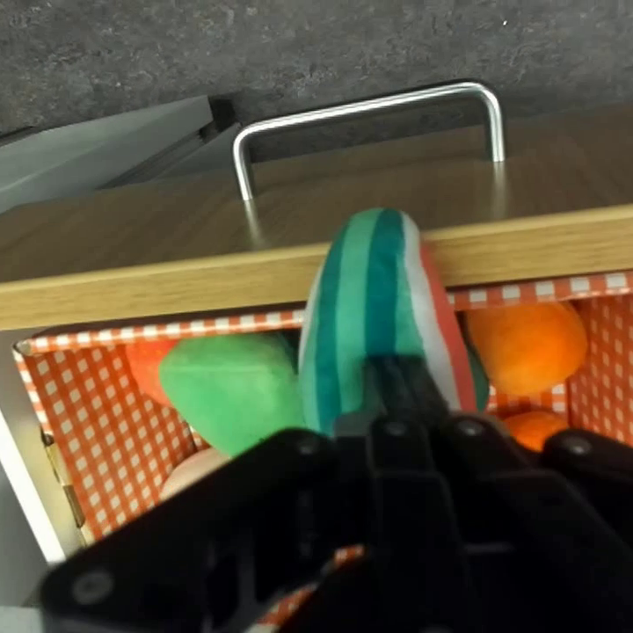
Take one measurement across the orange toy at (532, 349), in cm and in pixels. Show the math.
True span ≈ 4.7 cm
Endpoints: (479, 355), (586, 344)
Span in pixels = sqrt((586 - 479)^2 + (355 - 344)^2) = 108 px
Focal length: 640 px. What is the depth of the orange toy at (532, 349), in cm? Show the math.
Depth = focal length * true span / span in pixels = 640 * 4.7 / 108 = 27.9 cm
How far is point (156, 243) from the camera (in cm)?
24.4
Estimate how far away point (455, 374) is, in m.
0.165
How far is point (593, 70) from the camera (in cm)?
90.8
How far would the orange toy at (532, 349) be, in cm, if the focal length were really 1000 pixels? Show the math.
Depth = focal length * true span / span in pixels = 1000 * 4.7 / 108 = 43.5 cm
